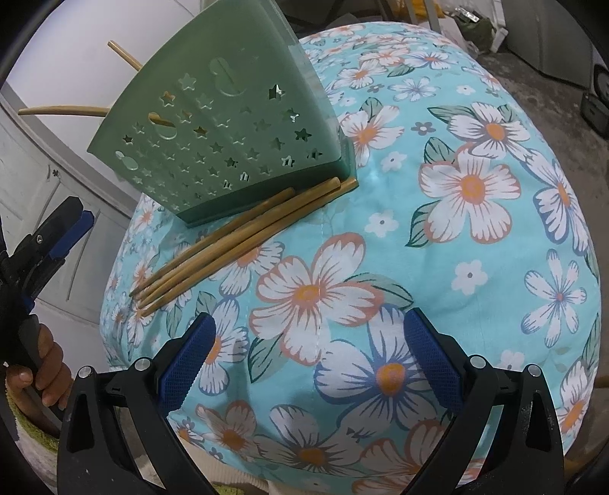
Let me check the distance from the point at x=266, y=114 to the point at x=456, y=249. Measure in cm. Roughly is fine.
12 centimetres

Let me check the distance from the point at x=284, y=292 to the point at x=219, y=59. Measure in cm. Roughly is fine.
13 centimetres

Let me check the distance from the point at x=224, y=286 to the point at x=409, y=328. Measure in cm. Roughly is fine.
13 centimetres

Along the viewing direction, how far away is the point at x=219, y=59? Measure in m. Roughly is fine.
0.08 metres

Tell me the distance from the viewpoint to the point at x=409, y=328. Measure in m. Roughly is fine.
0.10 metres

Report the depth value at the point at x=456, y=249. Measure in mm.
103 millimetres

